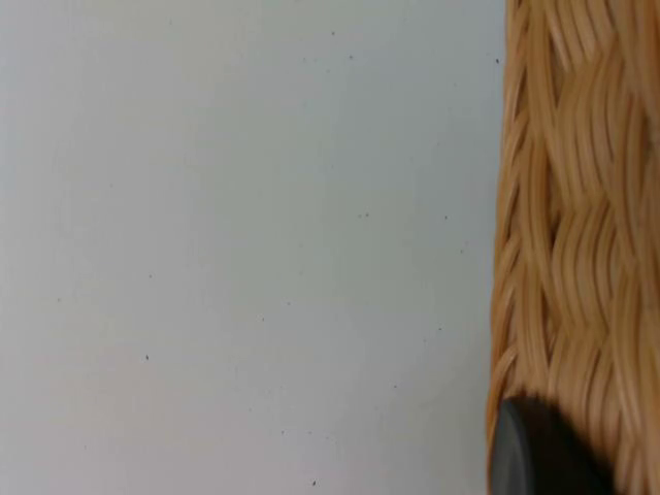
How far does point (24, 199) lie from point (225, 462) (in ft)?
0.331

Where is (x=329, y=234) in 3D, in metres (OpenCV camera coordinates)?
(-0.002, -0.009, 0.224)

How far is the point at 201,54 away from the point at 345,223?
75 millimetres

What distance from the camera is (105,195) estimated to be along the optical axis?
195 mm

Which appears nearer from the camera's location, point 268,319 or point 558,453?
point 558,453

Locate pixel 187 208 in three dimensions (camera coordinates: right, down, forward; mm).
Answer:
(-47, -16, 204)

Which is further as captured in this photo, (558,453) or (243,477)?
(243,477)

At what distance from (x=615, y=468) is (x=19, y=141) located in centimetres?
17.4

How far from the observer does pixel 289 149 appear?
220 millimetres

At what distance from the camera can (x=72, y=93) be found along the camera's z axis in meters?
0.193

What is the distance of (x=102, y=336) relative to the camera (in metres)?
0.191

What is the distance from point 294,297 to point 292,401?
0.035 meters

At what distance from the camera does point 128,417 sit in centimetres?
19.3

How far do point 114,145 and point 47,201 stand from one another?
2.6cm

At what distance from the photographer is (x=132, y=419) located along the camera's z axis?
0.634 feet

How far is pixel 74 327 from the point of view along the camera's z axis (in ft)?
0.620

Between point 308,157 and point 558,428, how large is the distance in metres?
0.143

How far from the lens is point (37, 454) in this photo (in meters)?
0.183

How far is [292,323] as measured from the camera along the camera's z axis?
21.6 centimetres

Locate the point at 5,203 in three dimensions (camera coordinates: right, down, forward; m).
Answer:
(-0.095, -0.016, 0.184)
